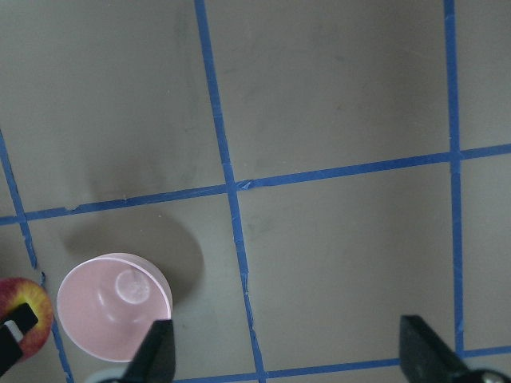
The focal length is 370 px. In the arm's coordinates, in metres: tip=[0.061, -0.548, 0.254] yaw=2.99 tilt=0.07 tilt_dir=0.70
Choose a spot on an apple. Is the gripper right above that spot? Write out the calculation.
Apple: pixel (17, 290)
Where the gripper would land: (280, 210)
Offset right in the image ≈ -0.233 m
Offset up in the image ≈ -0.049 m
Image right, in the arm's axes = (cos(yaw), sin(yaw)) = (cos(2.99), sin(2.99)) = (-0.989, 0.151)
Image up, in the arm's axes = (-sin(yaw), cos(yaw)) = (-0.151, -0.989)
Move = offset right × image right + offset up × image up = -0.233 × (-0.989, 0.151) + (-0.049) × (-0.151, -0.989) = (0.238, 0.013) m
New position = tip + move = (0.061, -0.548) + (0.238, 0.013) = (0.299, -0.535) m
Distance to move = √(0.238² + 0.013²) = 0.238 m
Lined up (within 0.02 m)? 0.238 ≥ 0.02, so no
